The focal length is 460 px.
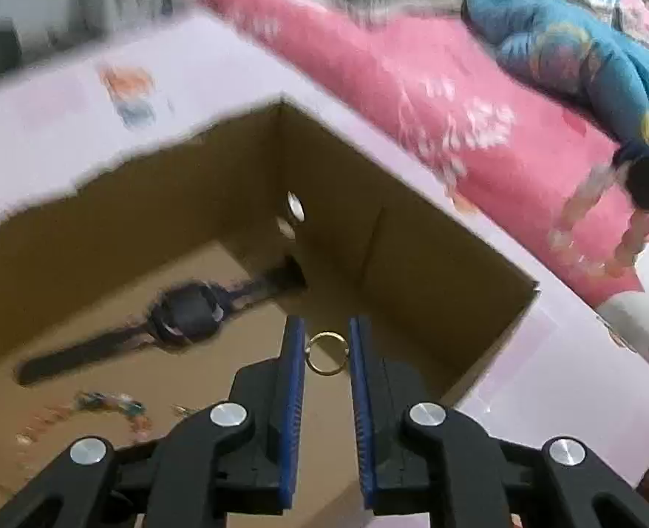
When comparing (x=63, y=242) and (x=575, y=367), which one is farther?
(x=575, y=367)

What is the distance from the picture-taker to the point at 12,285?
0.233m

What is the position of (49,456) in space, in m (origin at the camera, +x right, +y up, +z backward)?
(-0.170, -0.124, -0.227)

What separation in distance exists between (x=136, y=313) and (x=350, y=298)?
0.520ft

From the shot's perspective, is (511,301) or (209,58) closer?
(511,301)

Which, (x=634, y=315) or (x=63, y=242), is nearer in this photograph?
(x=63, y=242)

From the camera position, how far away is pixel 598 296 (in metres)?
0.359

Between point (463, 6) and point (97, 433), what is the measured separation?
953 millimetres

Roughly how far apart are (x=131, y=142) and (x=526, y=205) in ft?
1.319

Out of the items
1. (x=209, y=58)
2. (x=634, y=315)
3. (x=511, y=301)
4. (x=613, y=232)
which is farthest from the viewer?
(x=209, y=58)

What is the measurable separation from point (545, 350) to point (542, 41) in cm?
46.7

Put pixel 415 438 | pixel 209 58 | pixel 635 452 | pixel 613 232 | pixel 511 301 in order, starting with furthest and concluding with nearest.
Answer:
pixel 209 58
pixel 613 232
pixel 635 452
pixel 511 301
pixel 415 438

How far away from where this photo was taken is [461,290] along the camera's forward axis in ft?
0.897

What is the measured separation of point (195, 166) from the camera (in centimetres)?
29.2

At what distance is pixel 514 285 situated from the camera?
241 mm

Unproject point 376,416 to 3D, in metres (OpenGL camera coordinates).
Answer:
(0.010, -0.029, -0.081)

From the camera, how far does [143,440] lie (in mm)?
248

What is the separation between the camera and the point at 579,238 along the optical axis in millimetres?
379

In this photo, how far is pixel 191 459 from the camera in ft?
0.225

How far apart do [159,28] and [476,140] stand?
0.480m

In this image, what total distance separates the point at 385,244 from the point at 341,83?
0.962 ft

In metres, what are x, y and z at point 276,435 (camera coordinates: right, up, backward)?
(-0.009, -0.031, -0.077)

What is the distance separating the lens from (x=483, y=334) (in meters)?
0.276
